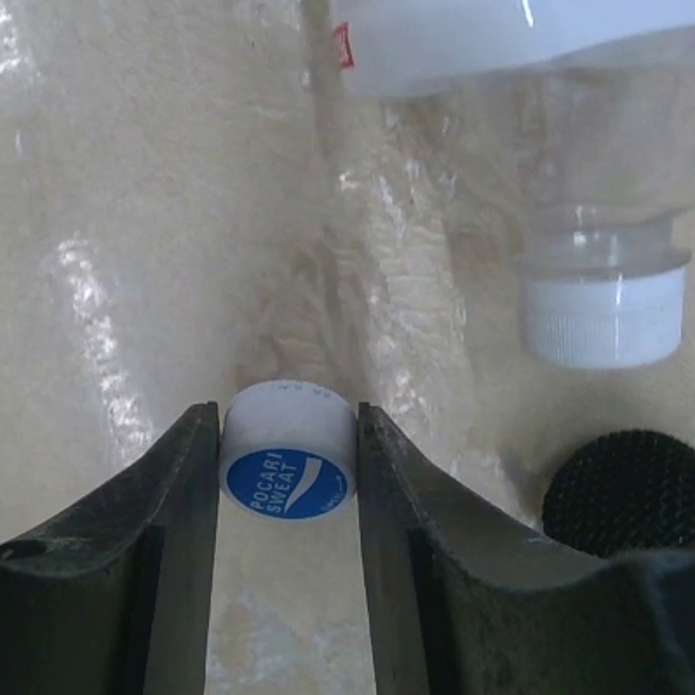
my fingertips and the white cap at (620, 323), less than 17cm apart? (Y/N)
Y

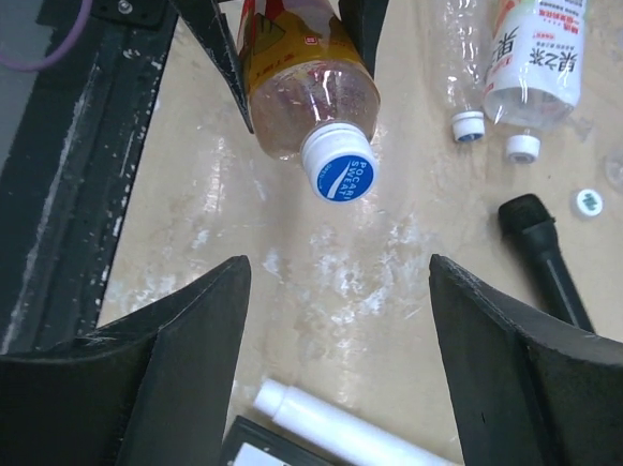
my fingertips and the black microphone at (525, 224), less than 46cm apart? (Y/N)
Y

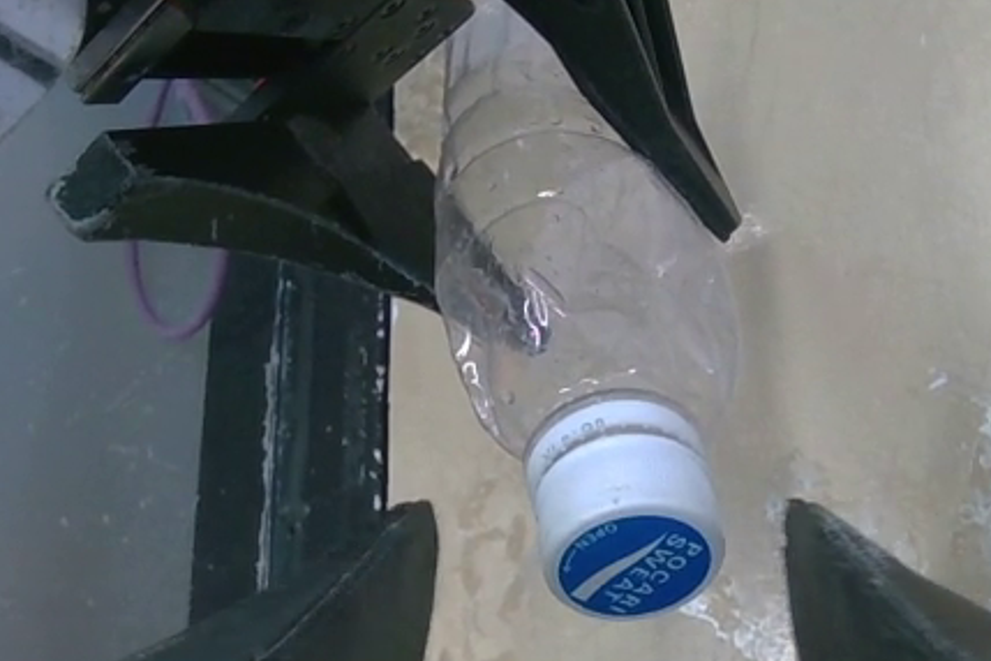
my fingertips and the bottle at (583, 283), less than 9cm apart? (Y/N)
Y

